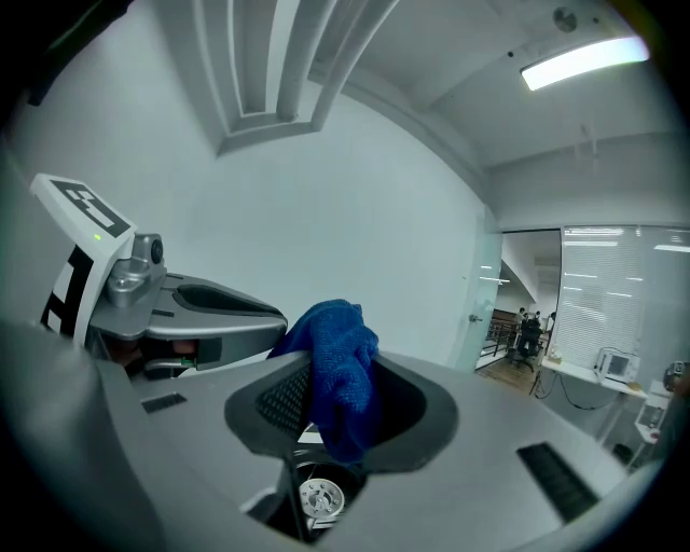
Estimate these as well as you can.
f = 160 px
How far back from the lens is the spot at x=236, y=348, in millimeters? about 93 millimeters
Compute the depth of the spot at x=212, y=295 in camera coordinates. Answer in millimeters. about 123 millimeters
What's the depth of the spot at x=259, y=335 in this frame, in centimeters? about 10.9 centimeters
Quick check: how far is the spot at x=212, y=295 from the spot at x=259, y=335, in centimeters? about 6.3 centimeters
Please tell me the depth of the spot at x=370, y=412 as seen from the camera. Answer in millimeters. about 78 millimeters
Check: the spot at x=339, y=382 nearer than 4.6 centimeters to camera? no
